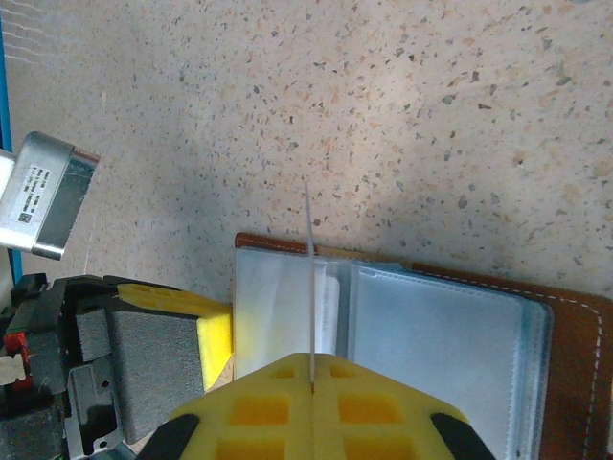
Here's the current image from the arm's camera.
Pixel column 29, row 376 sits 12.4 centimetres from the camera.
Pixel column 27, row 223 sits 13.1 centimetres from the camera.
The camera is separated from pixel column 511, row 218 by 11.3 centimetres.
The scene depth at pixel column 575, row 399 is 10.1 centimetres.
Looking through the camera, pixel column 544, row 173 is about 10.7 centimetres away.
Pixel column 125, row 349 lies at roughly 15.0 centimetres from the camera.
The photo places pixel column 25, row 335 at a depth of 12.0 centimetres.
